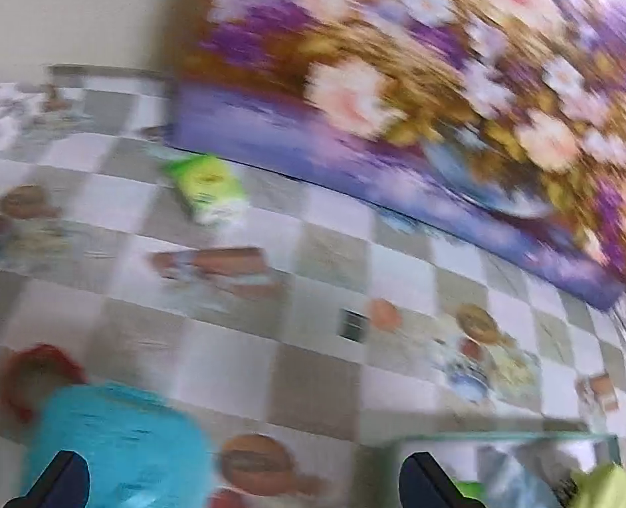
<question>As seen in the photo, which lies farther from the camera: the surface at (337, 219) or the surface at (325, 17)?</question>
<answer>The surface at (337, 219)</answer>
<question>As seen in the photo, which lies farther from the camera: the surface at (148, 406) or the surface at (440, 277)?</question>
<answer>The surface at (440, 277)</answer>
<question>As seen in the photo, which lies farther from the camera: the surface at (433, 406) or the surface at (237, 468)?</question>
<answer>The surface at (433, 406)</answer>
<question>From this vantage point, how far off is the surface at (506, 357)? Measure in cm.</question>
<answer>Approx. 34.9cm</answer>
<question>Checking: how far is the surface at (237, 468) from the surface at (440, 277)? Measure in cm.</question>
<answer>Approx. 25.6cm</answer>
